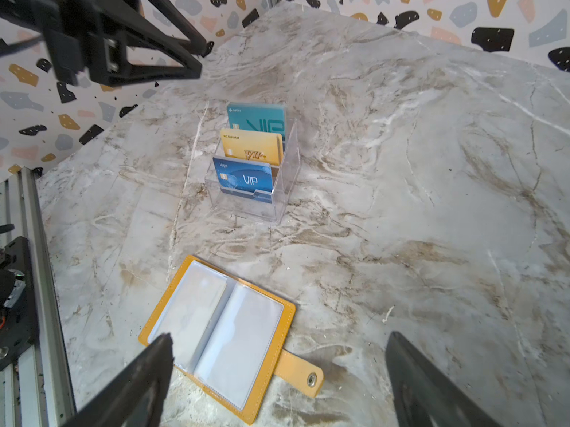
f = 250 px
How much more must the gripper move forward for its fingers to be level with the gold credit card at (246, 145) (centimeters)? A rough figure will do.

About 26 cm, forward only.

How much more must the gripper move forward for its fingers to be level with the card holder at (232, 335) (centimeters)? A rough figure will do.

About 11 cm, forward only.

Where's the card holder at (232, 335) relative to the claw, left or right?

Hmm, left.

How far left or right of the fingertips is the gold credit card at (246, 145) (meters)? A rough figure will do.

Maybe 0.04 m to the left.

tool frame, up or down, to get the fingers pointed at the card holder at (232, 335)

Move down.

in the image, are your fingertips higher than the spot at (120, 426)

Yes.

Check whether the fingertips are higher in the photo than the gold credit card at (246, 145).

No.

